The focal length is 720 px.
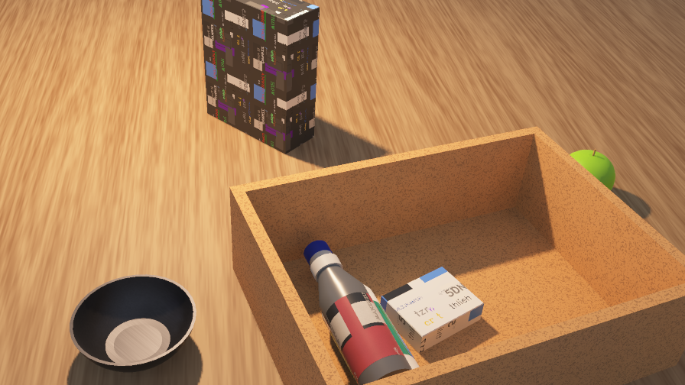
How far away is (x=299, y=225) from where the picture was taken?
831mm

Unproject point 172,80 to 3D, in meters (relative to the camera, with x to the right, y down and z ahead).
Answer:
(-0.280, -0.184, 1.190)

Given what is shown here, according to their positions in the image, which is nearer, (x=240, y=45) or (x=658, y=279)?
(x=658, y=279)

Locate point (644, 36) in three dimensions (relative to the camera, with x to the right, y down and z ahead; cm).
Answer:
(60.6, -31.3, 144.9)

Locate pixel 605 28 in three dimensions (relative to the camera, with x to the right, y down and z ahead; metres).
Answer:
(0.533, -0.333, 1.467)

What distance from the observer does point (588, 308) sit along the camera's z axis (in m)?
0.827

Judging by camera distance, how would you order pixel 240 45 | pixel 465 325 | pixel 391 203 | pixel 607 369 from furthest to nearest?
pixel 240 45 → pixel 391 203 → pixel 465 325 → pixel 607 369

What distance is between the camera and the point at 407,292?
79.2 cm

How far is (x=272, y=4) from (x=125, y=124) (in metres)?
0.301

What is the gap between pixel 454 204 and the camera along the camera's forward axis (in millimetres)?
918

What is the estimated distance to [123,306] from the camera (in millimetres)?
769

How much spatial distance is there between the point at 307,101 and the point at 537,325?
0.445 m

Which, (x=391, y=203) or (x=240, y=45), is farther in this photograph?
(x=240, y=45)

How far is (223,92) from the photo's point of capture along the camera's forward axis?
1.065 meters

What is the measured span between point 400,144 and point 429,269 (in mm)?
272

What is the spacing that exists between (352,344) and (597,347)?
0.761ft

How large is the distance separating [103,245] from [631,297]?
0.610 metres

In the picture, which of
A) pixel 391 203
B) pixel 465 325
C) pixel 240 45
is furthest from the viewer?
pixel 240 45

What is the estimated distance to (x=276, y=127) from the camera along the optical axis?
3.364 ft

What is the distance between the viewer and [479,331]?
0.789m

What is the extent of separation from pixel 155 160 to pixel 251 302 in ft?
1.055

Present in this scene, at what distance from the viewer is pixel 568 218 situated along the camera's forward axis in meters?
0.870

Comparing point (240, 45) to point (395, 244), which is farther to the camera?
point (240, 45)
